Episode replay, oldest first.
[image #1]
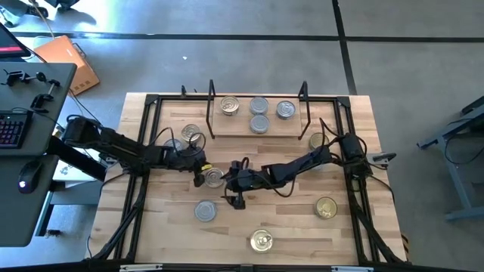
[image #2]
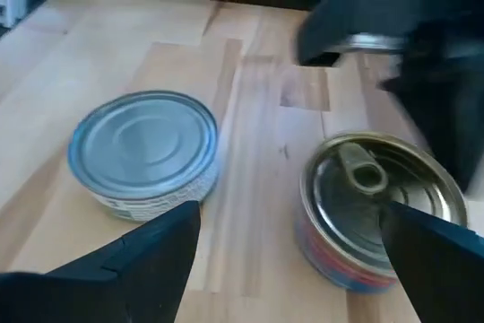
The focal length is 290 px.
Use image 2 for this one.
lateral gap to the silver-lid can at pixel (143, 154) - 81 millimeters to the left
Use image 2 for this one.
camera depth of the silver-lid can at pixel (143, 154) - 168 millimeters
